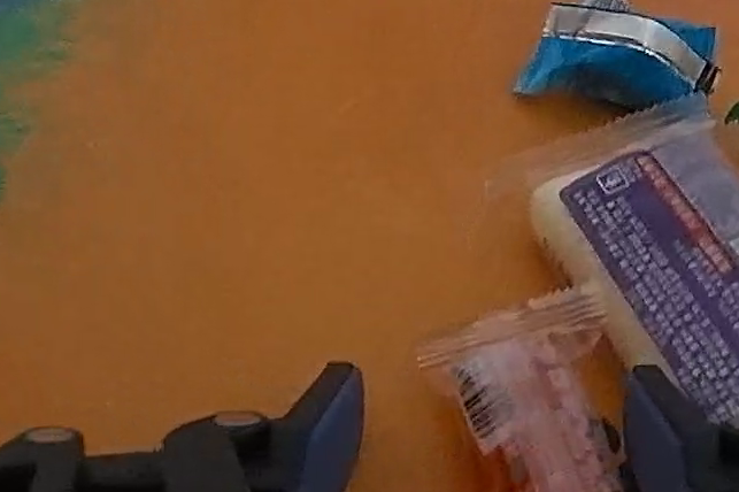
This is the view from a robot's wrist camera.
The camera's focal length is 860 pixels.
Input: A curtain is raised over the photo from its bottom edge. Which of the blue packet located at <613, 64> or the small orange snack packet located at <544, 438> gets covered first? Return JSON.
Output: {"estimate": "the small orange snack packet"}
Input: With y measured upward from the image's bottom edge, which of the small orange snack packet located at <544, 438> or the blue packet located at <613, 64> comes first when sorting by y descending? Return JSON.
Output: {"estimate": "the blue packet"}
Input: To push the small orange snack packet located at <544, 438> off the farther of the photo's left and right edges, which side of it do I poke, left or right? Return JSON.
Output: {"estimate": "right"}
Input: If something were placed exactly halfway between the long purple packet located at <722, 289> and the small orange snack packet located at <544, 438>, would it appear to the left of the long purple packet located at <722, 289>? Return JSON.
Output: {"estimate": "yes"}
